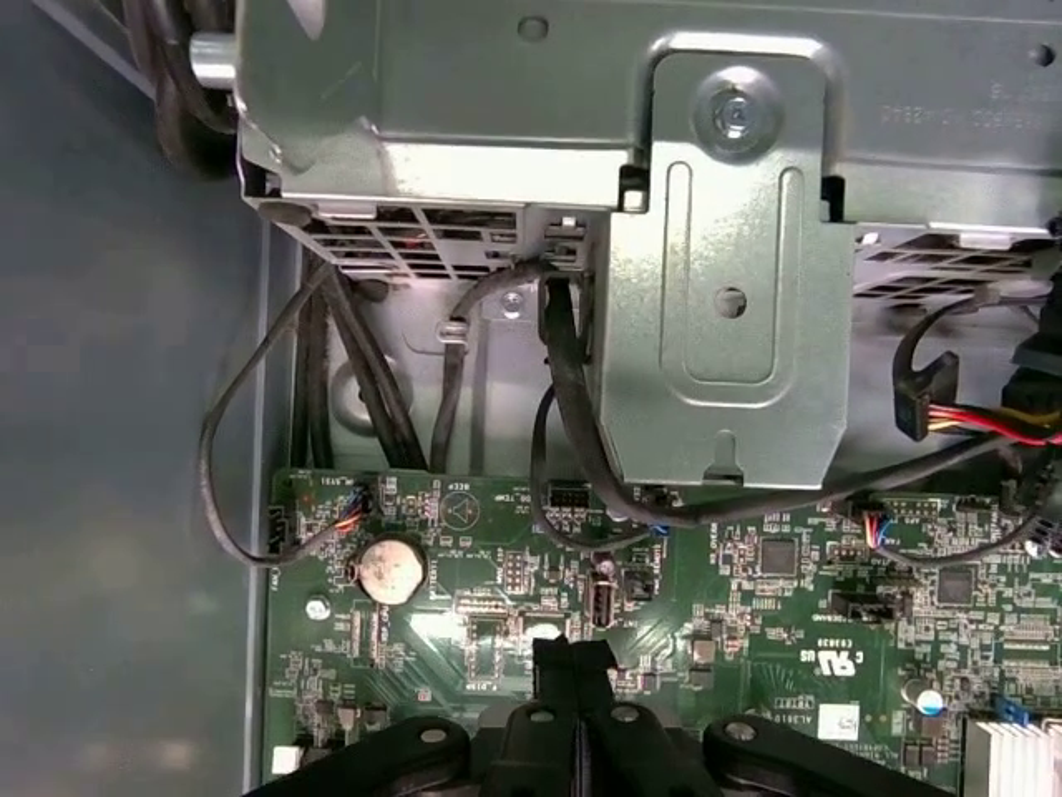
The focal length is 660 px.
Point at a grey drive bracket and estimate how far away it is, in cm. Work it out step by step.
Position in the image: (720, 377)
Edges: (715, 477), (736, 36)
Size in the image = √((736 - 715)² + (477 - 36)²) = 441 px
Physical size ≈ 8.6 cm
Distance = focal length × physical size / size in the image = 660 × 8.6 / 441 = 12.9 cm
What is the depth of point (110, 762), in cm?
13.5
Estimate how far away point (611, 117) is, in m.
0.127
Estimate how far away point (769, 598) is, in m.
0.210
